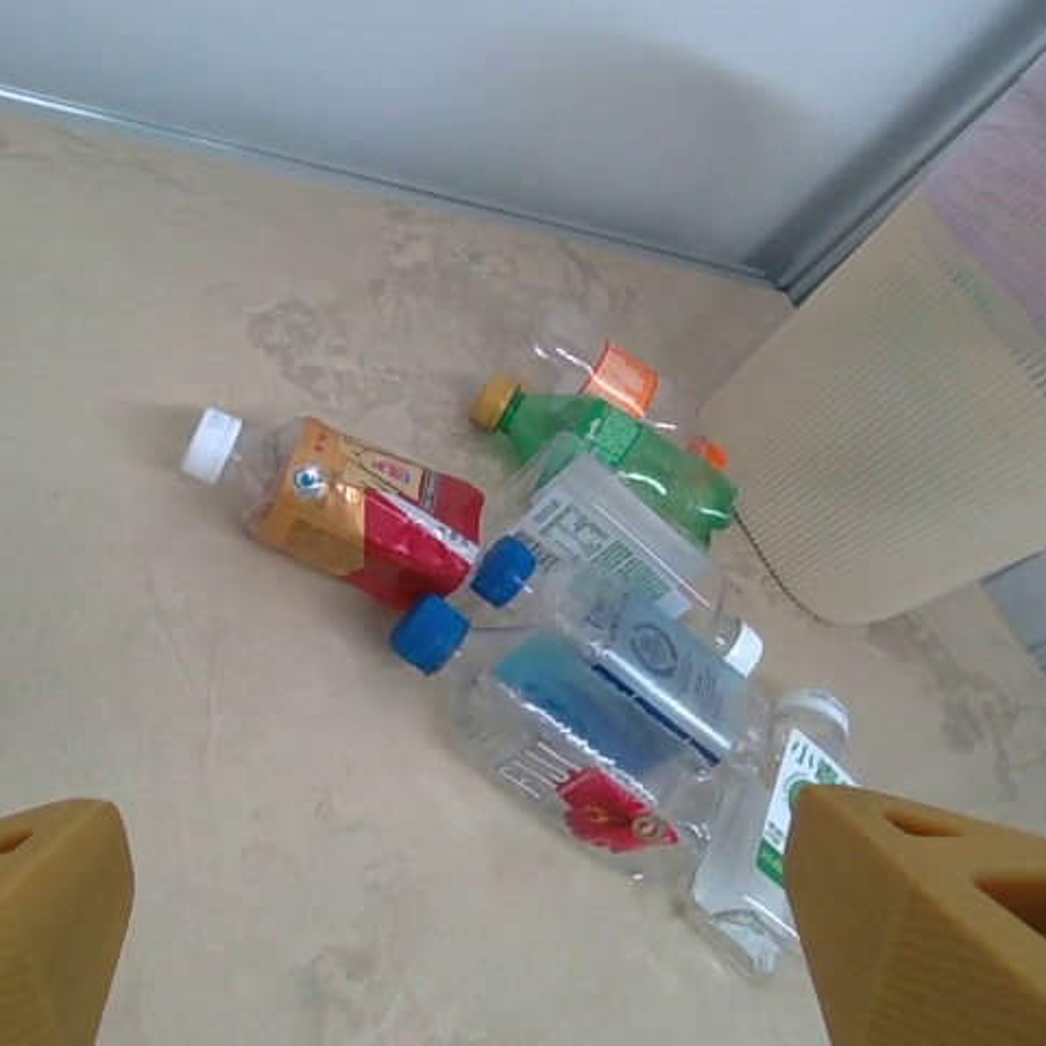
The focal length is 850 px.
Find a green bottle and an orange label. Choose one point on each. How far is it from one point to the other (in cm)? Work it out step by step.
Green bottle: pixel (665, 478), depth ≈ 48.2 cm
Orange label: pixel (622, 380), depth ≈ 51.6 cm
Difference in the image plane ≈ 6.4 cm
Depth difference = 51.6 - 48.2 = 3.4 cm
Straight-line distance = √(difference in the image plane² + depth difference²) = √(6.4² + 3.4²) = 7.2 cm
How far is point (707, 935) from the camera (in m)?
0.392
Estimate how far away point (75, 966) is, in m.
0.082
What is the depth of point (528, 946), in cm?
34.3
